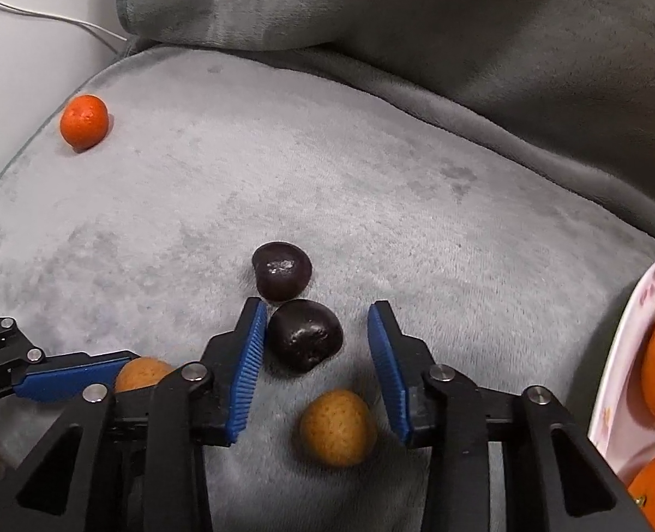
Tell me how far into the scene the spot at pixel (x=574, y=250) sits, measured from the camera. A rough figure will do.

5in

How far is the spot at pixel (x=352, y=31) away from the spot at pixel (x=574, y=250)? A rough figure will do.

7in

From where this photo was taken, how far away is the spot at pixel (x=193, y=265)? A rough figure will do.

6in

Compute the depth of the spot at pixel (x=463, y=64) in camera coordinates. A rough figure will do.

6in

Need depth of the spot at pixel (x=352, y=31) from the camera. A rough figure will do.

6in

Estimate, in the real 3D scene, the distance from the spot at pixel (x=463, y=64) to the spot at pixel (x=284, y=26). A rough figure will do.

4in

